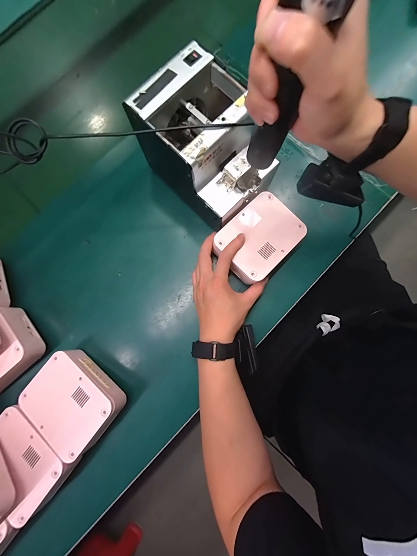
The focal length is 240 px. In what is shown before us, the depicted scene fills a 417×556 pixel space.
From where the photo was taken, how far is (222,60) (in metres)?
0.462

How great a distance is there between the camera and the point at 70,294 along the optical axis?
1.402 ft

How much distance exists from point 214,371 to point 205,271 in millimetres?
147

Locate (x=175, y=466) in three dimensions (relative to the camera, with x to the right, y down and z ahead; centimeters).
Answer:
(-17.4, 98.8, 123.1)

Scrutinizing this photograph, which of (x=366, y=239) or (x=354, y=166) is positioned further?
(x=366, y=239)

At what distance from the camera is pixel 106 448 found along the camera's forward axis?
1.222 ft

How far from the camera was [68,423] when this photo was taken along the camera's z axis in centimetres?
32.6

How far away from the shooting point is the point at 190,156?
0.281 metres

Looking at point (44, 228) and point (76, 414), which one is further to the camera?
point (44, 228)

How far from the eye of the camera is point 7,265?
0.416 metres

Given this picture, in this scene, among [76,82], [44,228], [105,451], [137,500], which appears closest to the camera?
[105,451]

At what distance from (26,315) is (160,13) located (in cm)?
65.8

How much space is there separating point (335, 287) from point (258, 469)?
34.1cm

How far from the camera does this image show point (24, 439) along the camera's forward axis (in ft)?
1.082

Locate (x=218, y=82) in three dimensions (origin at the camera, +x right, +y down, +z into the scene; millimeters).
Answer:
(13, -261, 314)

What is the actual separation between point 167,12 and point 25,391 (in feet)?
2.498

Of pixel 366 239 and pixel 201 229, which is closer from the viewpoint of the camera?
pixel 201 229

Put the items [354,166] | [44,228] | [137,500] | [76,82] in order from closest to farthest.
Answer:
[354,166], [44,228], [76,82], [137,500]

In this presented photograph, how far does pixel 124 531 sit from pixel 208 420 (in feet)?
3.423

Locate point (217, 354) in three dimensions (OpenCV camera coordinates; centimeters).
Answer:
(1.2, 10.8, 32.9)

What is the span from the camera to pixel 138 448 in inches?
15.49

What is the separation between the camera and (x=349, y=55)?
158mm
